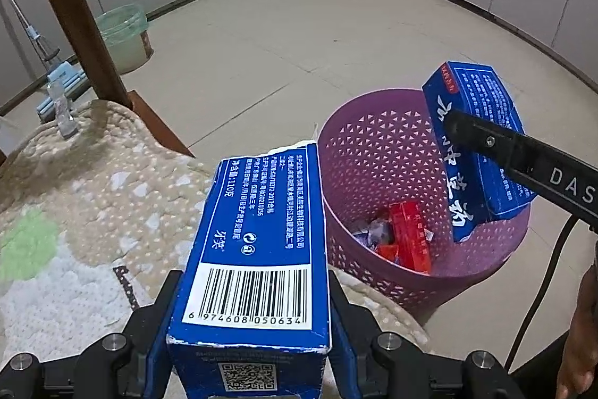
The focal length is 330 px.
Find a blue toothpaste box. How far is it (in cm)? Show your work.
Pixel: (260, 260)
Opposite edges: (184, 273), (327, 271)
Span in pixels = √((327 - 184)² + (273 - 271)²) = 143 px
Physical span ≈ 4.6 cm
Distance = focal length · physical span / span in pixels = 330 · 4.6 / 143 = 10.6 cm
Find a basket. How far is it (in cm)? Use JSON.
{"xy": [367, 159], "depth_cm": 37.3}
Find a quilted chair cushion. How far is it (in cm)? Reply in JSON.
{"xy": [41, 266], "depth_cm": 22.4}
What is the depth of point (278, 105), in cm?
94.3
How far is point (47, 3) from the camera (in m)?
1.014
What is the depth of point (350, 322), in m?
0.086
